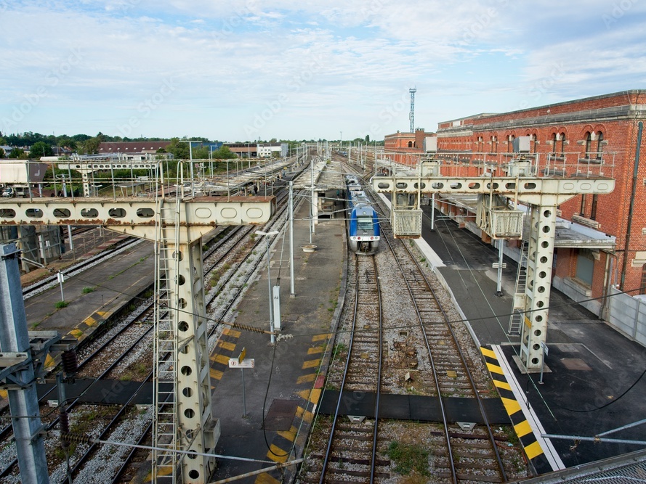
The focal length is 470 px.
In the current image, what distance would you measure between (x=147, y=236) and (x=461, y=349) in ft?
36.9

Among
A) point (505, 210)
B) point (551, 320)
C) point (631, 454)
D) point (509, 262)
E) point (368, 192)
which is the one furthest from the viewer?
point (368, 192)

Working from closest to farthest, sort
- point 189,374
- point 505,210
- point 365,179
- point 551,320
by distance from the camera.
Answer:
point 189,374
point 505,210
point 551,320
point 365,179

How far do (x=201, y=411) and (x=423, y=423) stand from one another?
18.9ft

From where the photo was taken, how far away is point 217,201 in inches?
353

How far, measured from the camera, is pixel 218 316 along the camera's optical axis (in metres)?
19.1

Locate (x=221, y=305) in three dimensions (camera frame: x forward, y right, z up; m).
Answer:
(20.19, -4.34, -2.73)

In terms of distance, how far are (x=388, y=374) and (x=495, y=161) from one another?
2243cm

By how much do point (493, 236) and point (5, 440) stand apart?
13894mm

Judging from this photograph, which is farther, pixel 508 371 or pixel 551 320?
pixel 551 320

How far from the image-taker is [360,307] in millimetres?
20453

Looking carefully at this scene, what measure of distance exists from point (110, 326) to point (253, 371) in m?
6.85

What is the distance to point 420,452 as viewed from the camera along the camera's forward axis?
1093cm

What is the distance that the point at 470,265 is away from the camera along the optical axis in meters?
26.2

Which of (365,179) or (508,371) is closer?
(508,371)

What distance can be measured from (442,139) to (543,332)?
143ft

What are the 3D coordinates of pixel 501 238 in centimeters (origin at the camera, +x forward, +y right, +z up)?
(1466, 556, 11)

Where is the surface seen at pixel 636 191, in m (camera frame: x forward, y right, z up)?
(18.07, 12.08, 1.93)

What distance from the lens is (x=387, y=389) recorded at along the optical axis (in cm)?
1376

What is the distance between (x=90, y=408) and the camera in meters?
12.8

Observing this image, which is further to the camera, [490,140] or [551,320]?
[490,140]

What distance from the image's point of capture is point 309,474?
34.1ft

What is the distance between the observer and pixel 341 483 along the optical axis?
10.1 metres
